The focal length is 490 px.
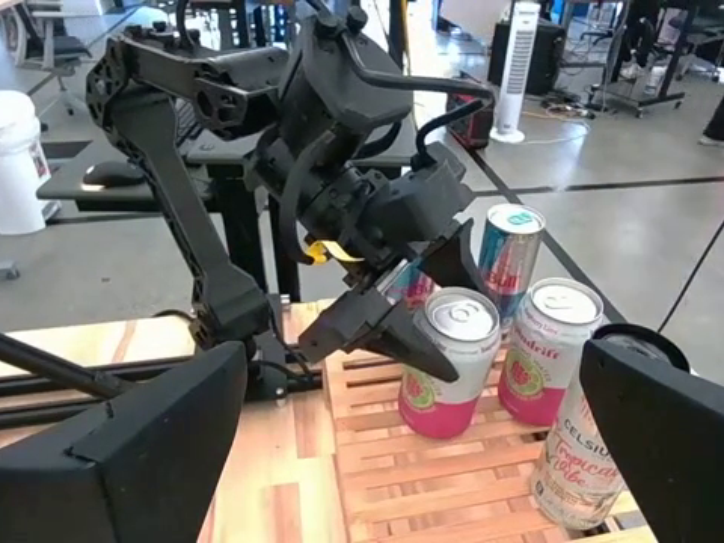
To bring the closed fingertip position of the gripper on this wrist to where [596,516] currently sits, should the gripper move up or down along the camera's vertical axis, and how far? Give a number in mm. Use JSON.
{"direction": "down", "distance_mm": 149}

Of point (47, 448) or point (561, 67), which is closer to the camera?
point (47, 448)

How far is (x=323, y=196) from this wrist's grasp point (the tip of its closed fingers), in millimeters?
232

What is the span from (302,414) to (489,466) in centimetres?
30.5

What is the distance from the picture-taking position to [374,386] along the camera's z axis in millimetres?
457

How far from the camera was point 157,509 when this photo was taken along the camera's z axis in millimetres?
73

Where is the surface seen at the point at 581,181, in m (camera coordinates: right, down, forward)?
(1.393, -0.569, 3.061)

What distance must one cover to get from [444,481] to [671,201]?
10.231ft

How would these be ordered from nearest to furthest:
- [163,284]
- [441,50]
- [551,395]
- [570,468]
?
1. [570,468]
2. [551,395]
3. [163,284]
4. [441,50]

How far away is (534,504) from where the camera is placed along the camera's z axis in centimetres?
36.5

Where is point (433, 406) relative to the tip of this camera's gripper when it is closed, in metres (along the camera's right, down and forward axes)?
(0.043, 0.085, 0.267)

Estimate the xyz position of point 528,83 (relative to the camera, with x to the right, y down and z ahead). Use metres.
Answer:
(1.499, -1.686, 4.344)

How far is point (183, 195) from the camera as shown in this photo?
1.800ft

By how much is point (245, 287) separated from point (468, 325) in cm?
33.3

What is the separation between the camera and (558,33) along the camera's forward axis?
409.1 centimetres

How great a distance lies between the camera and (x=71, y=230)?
2.529 metres

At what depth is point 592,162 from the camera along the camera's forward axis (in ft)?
10.897

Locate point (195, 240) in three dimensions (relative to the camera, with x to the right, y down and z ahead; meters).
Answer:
(-0.190, -0.035, 0.563)

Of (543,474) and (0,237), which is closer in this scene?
(543,474)

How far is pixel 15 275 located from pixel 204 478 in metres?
2.596

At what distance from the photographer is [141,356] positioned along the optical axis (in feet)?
2.326

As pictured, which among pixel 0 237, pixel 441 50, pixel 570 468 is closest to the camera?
pixel 570 468

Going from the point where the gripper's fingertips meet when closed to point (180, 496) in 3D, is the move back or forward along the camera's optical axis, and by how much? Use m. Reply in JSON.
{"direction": "back", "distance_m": 0.030}

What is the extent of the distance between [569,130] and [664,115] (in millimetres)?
1038

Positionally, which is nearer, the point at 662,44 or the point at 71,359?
the point at 71,359

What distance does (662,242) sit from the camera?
2.511 meters

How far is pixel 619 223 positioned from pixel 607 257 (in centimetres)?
37.8
